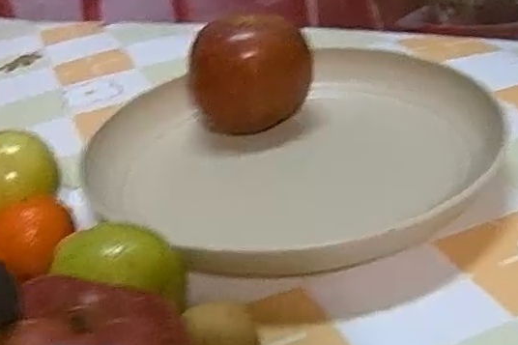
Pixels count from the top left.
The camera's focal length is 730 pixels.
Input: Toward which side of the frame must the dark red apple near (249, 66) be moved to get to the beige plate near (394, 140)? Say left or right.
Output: right
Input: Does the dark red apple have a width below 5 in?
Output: yes
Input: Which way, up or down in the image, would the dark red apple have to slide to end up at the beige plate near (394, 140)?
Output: down
